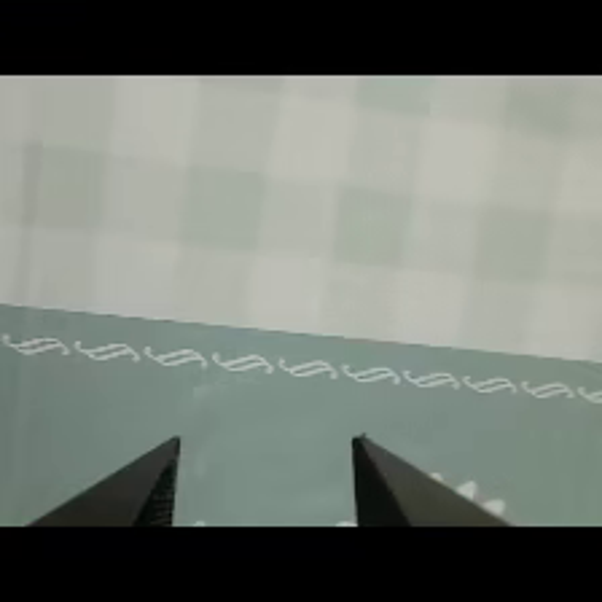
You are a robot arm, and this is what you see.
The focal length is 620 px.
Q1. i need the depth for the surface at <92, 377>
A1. roughly 32.0 cm

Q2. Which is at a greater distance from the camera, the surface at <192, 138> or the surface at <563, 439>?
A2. the surface at <563, 439>

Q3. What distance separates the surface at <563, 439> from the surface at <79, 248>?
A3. roughly 29.3 cm

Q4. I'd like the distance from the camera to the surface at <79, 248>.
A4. roughly 31.3 cm

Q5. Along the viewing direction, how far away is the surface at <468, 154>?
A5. roughly 33.3 cm

